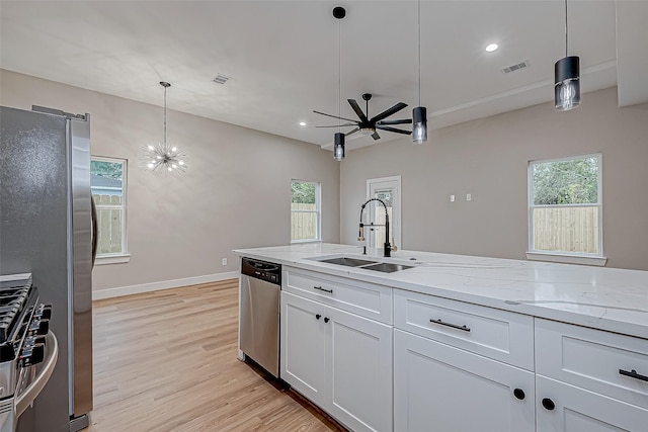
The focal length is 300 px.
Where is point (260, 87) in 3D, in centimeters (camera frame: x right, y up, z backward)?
(-85, 173, -400)

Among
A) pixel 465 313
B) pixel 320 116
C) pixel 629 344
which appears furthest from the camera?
pixel 320 116

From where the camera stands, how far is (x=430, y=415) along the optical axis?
1.24 metres

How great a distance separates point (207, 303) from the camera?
13.3 ft

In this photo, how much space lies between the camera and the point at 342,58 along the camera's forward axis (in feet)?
10.8

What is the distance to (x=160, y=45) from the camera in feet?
9.93

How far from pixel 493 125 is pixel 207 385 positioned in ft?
17.3

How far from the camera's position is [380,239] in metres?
6.63

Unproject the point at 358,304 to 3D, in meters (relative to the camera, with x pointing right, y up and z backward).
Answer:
(0.18, -0.45, -1.52)

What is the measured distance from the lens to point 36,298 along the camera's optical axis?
1.38 metres

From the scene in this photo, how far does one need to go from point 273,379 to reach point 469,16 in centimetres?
341

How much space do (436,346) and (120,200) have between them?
15.7 ft

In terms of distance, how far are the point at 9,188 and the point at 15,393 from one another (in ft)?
3.81

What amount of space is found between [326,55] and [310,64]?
0.26 meters

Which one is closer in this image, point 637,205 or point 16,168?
point 16,168

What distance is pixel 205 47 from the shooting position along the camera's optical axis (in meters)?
3.07

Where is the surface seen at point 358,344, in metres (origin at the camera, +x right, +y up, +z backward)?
(0.18, -0.65, -1.51)

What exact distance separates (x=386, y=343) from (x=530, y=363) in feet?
1.86

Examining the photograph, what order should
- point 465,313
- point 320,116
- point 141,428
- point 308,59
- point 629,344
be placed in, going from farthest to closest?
1. point 320,116
2. point 308,59
3. point 141,428
4. point 465,313
5. point 629,344

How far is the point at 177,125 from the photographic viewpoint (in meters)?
4.89

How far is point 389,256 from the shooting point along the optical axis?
2107 mm

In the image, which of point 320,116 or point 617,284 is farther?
point 320,116

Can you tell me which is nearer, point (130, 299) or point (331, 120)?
point (130, 299)
